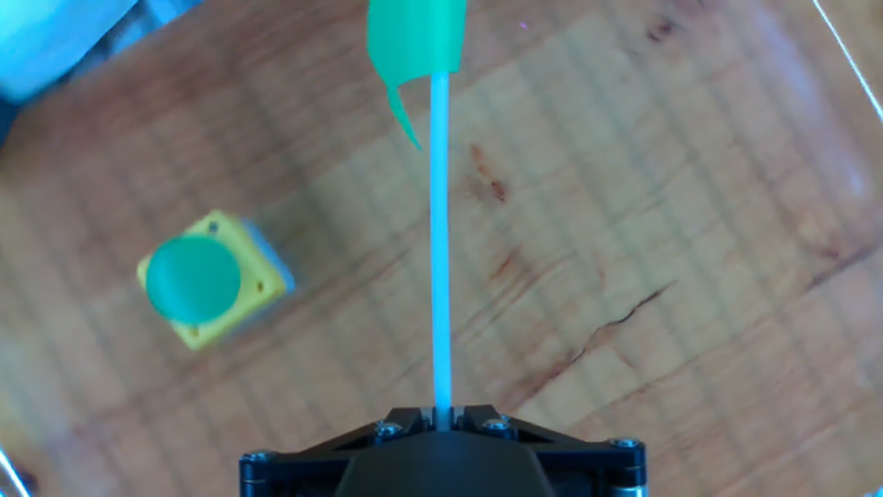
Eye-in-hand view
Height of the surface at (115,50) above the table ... 0 mm
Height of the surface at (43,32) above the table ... 46 mm
